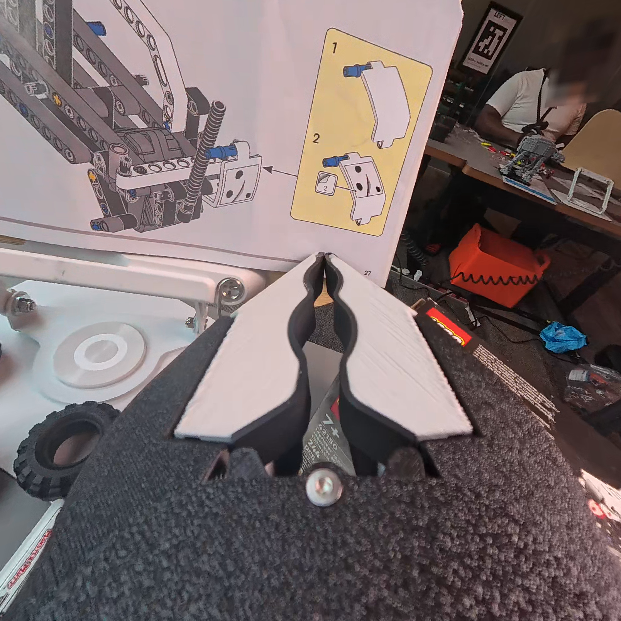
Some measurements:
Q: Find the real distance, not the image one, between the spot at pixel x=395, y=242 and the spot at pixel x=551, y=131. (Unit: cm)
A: The distance is about 231.5 cm.
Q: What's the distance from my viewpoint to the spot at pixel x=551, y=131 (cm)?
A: 167.9 cm.
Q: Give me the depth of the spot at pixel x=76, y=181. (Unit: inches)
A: Its depth is about 4.4 in.
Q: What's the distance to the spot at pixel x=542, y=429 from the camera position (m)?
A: About 0.064 m.
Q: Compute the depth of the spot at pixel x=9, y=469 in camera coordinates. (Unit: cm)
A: Estimated at 21.4 cm.
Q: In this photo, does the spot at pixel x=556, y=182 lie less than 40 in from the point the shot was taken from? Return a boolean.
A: False
